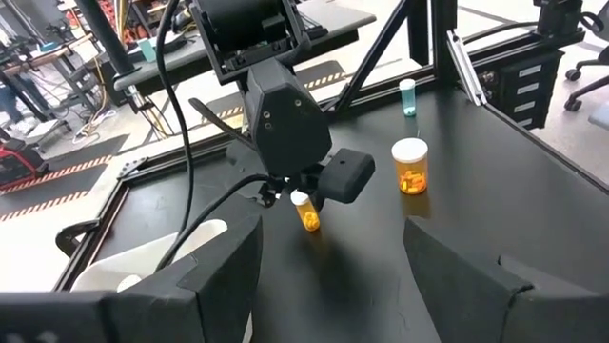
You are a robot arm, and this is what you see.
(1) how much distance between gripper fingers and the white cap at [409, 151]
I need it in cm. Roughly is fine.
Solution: 32 cm
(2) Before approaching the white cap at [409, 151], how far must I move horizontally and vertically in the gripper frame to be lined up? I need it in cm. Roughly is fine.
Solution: right 12 cm and down 5 cm
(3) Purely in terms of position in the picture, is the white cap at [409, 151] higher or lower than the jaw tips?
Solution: higher
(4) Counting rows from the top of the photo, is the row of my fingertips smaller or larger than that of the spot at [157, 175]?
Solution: larger
